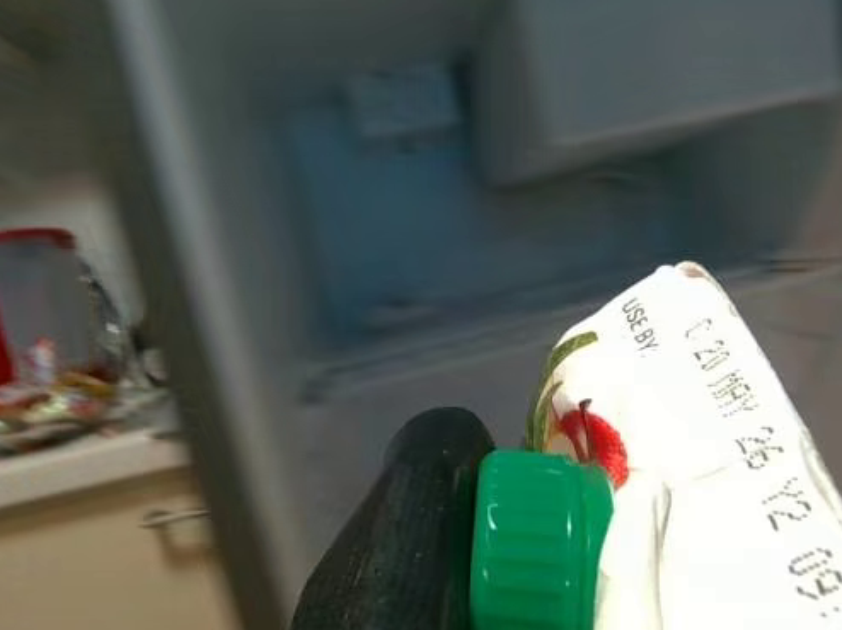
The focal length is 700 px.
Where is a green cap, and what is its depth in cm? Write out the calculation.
Pixel: (544, 506)
Edges: (471, 588), (593, 600)
Size in the image = sqrt((593 - 471)^2 + (600 - 588)^2) = 123 px
Real size ≈ 1.1 cm
Distance from the camera = focal length * real size / size in the image = 700 * 1.1 / 123 = 6.3 cm
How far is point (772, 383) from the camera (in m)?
0.073
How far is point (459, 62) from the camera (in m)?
0.470
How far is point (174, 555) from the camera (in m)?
0.663
